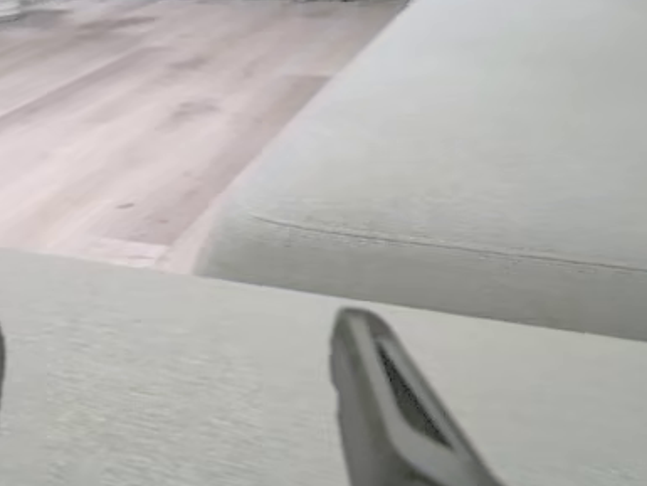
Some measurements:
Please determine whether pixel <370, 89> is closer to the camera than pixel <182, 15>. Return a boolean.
True
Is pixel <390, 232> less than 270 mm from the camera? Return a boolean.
False
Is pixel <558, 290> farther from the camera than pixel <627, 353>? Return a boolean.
True
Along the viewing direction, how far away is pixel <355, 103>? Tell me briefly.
The depth of pixel <355, 103> is 828 mm.
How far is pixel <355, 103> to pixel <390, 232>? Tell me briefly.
Between pixel <355, 103> and pixel <390, 232>, the distance is 259 mm.
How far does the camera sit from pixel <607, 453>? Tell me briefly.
The camera is separated from pixel <607, 453> by 314 mm.
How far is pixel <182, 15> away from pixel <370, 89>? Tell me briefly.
The straight-line distance between pixel <182, 15> and pixel <370, 89> is 2611 mm.
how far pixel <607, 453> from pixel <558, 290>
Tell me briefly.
Pixel <607, 453> and pixel <558, 290> are 272 mm apart.
